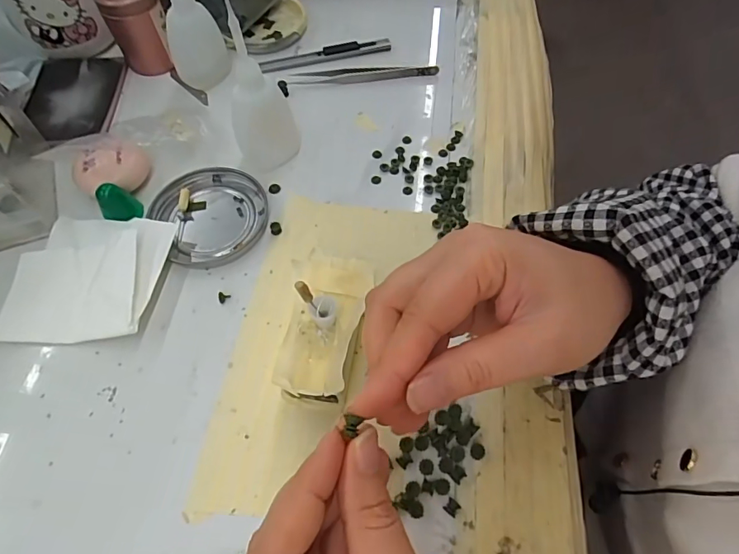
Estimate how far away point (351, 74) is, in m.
0.40
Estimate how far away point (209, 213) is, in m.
0.32
